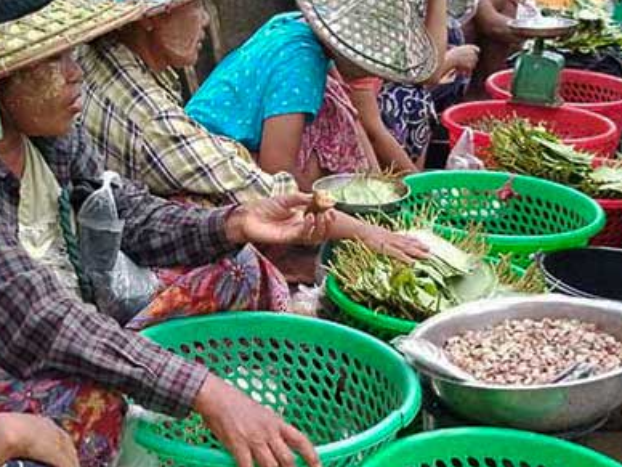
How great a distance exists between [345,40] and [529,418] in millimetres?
1610

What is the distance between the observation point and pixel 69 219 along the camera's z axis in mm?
2487

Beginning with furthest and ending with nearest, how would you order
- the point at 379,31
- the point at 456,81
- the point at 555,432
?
the point at 456,81, the point at 379,31, the point at 555,432

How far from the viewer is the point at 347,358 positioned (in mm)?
2488

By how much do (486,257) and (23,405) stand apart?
1454 millimetres

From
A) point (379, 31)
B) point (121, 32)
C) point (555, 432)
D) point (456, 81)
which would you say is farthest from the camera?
point (456, 81)

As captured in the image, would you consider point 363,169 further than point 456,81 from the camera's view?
No

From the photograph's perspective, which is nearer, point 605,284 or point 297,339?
point 297,339

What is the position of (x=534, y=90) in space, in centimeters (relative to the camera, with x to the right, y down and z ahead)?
(101, -64, 457)

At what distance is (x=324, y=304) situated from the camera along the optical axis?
306 centimetres

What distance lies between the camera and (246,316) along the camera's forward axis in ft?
8.41

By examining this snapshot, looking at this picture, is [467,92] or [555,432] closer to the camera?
[555,432]

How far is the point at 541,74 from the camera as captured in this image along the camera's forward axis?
14.9 ft

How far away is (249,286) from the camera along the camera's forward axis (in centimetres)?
271

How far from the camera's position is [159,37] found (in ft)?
9.55

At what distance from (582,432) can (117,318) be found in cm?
119

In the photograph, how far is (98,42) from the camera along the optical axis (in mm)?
2837

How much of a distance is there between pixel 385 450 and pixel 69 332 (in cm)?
70

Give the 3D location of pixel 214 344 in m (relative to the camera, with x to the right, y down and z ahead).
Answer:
(-0.25, 0.29, 2.57)

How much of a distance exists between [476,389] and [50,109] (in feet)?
3.77

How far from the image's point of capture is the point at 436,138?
5.23 m

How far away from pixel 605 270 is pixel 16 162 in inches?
69.8

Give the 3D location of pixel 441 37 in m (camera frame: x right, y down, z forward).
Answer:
(0.54, -0.80, 4.22)
